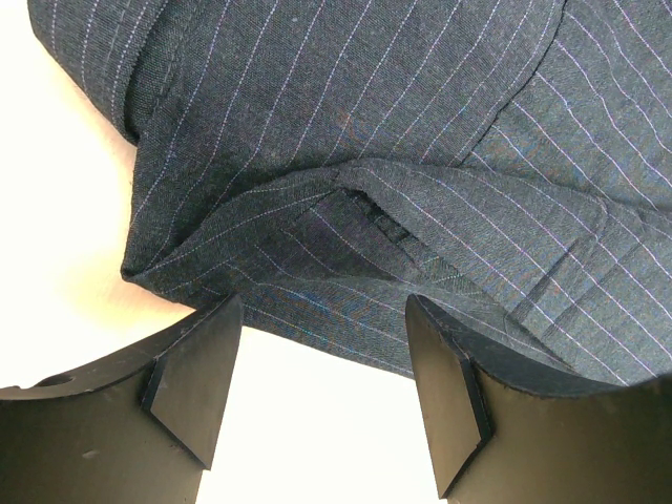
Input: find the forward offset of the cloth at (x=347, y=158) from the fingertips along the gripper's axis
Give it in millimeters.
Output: 32 mm
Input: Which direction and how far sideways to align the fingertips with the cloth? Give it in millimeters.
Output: 9 mm right
